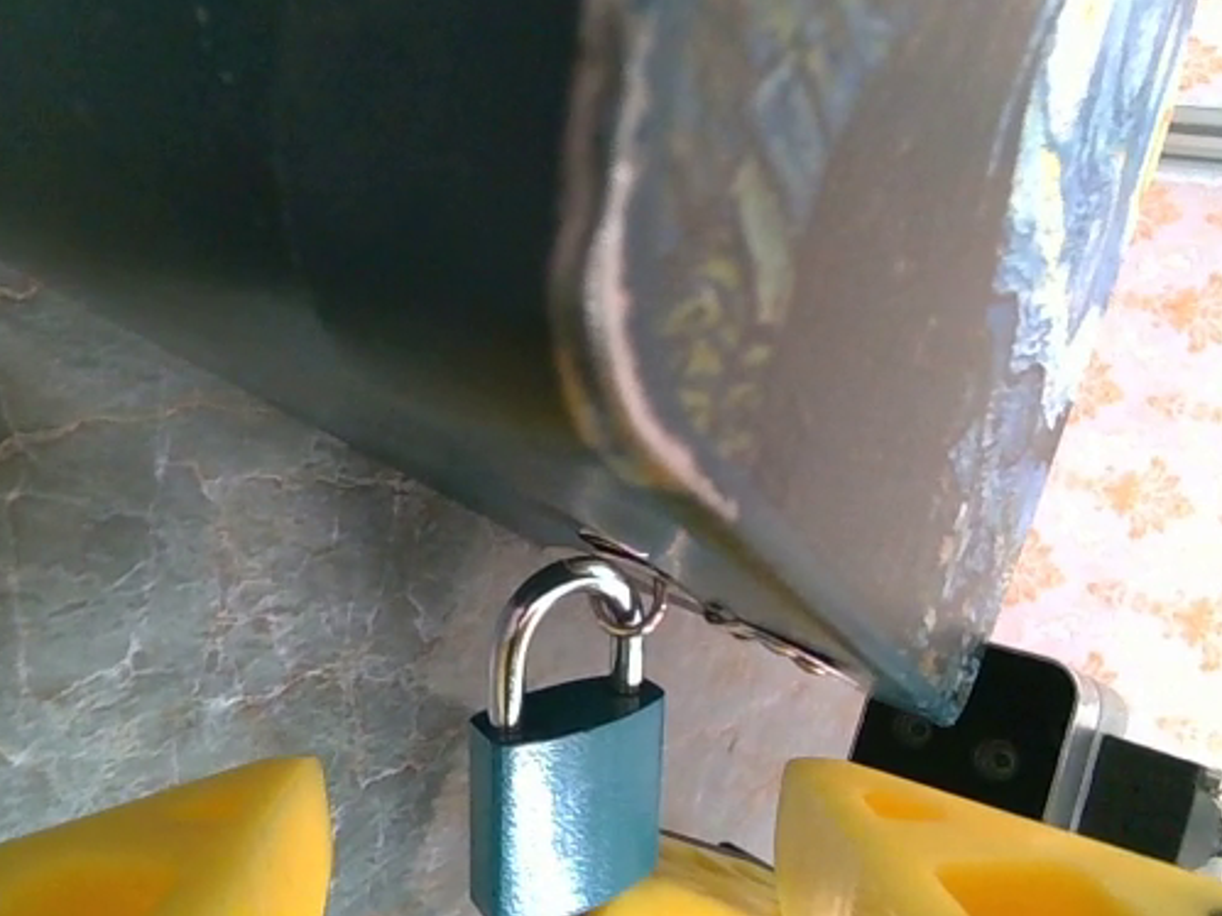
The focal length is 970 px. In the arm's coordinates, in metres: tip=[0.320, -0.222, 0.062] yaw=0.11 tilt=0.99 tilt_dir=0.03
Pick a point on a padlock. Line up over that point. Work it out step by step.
Padlock: pixel (566, 802)
Going straight down, the gripper lands at: (207, 621)
Offset right in the picture ≈ 0.010 m
Offset up in the picture ≈ -0.011 m
Picture right, in the arm's axes = (cos(yaw), sin(yaw)) = (cos(0.11), sin(0.11)) = (0.994, 0.110)
Picture up, in the arm's axes = (-sin(yaw), cos(yaw)) = (-0.110, 0.994)
Move = offset right × picture right + offset up × picture up = 0.010 × (0.994, 0.110) + (-0.011) × (-0.110, 0.994) = (0.011, -0.010) m
New position = tip + move = (0.320, -0.222) + (0.011, -0.010) = (0.331, -0.232) m
Distance to move = √(0.011² + (-0.010)²) = 0.015 m
Lined up before the move (within 0.02 m)? 0.015 < 0.02, so yes
